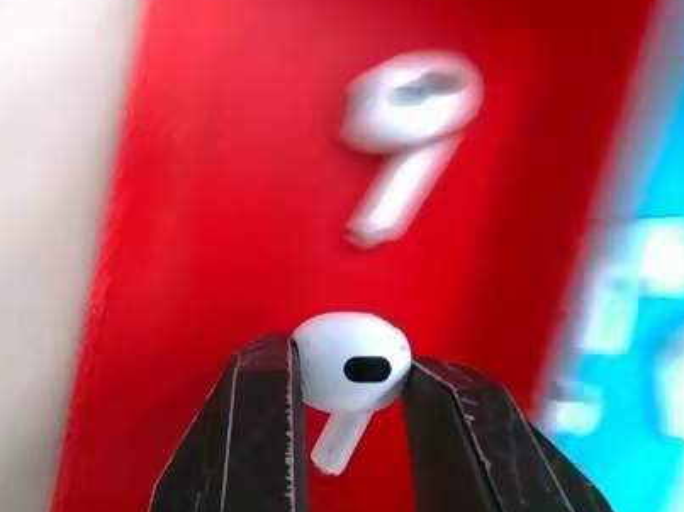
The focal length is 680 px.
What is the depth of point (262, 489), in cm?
6.4
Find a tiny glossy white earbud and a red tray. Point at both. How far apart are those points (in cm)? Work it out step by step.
Tiny glossy white earbud: at (408, 111), depth ~ 10.8 cm
Red tray: at (238, 187), depth ~ 11.8 cm
Offset in the image plane ~ 3.0 cm
Depth offset = 11.8 - 10.8 = 1.0 cm
Total distance = sqrt(offset in the image plane**2 + depth offset**2) = sqrt(3.0**2 + 1.0**2) = 3.2 cm
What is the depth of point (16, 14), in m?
0.11
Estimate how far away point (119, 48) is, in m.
0.11
